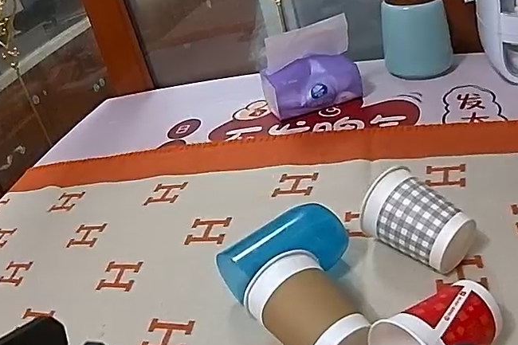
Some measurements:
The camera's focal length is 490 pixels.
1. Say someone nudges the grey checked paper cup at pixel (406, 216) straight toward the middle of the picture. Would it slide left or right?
left
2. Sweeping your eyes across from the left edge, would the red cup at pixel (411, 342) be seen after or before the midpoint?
after
